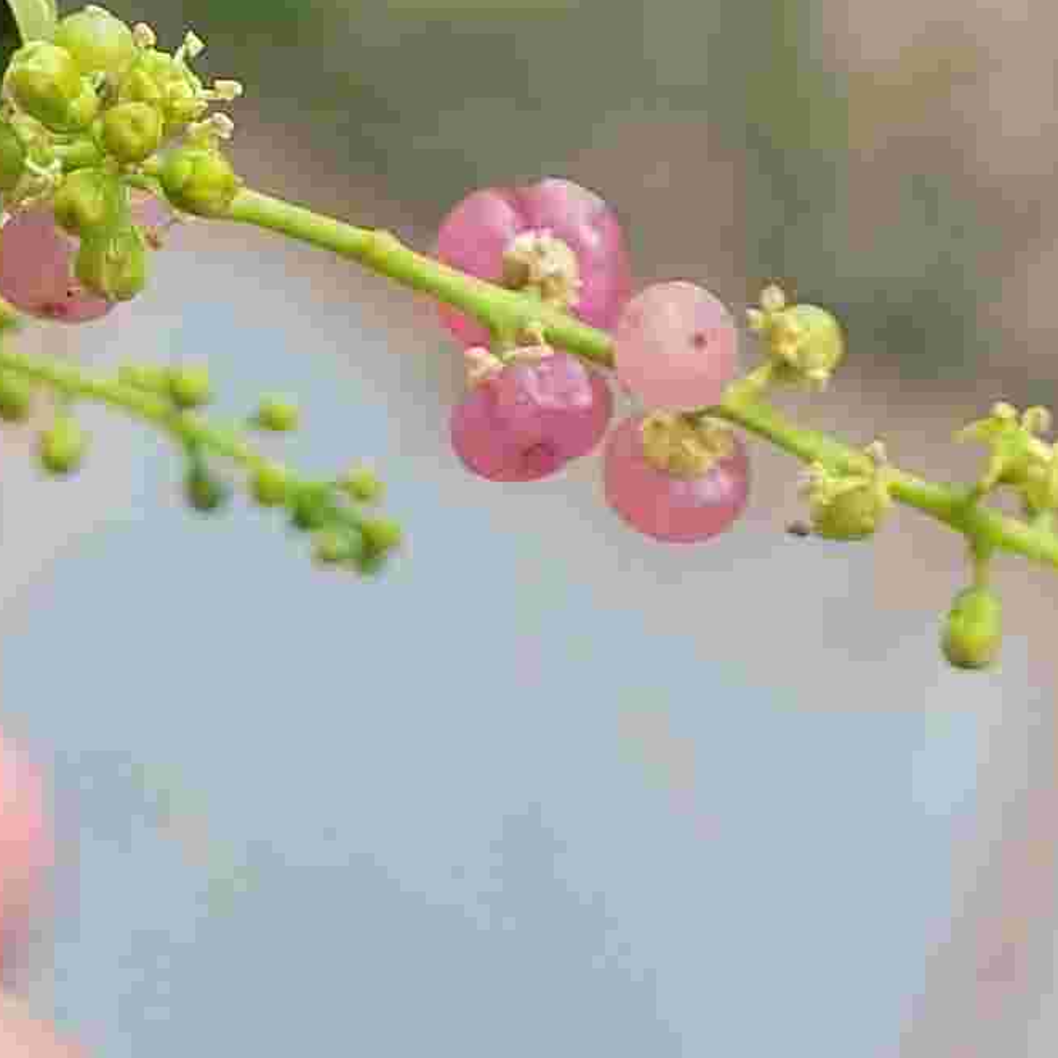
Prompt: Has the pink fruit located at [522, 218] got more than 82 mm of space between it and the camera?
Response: yes

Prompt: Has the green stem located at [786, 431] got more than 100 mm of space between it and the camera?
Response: yes

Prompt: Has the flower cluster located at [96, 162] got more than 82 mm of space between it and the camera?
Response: yes

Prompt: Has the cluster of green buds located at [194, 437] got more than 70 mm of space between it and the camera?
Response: yes

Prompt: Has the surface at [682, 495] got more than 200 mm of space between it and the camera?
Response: no

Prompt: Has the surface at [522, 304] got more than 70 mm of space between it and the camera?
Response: yes

